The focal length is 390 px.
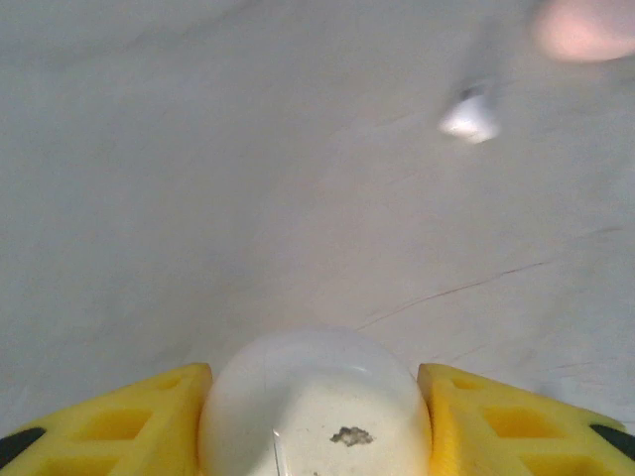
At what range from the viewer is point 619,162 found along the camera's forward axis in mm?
199

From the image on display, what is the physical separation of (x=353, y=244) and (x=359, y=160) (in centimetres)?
3.7

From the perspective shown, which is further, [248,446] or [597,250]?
[597,250]

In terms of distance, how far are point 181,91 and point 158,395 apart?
12.6 centimetres

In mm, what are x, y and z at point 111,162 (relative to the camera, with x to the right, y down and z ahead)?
(-77, -30, 149)

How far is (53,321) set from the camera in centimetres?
13.9

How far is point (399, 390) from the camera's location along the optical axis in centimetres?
7.3

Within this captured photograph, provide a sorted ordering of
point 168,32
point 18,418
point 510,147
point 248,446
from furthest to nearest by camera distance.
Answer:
1. point 510,147
2. point 168,32
3. point 18,418
4. point 248,446

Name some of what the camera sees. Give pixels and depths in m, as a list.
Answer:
- smooth white case (316, 422): 0.070 m

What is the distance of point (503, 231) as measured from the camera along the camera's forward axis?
181mm

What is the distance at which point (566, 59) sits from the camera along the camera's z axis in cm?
19.9

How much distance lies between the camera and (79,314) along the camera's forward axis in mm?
141

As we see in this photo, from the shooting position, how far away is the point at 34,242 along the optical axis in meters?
0.140

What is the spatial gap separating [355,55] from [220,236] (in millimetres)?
102

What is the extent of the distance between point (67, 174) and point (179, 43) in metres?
0.069

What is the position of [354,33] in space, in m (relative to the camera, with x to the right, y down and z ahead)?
(0.020, -0.094, 0.177)

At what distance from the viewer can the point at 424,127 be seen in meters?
0.178

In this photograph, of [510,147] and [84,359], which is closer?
[84,359]
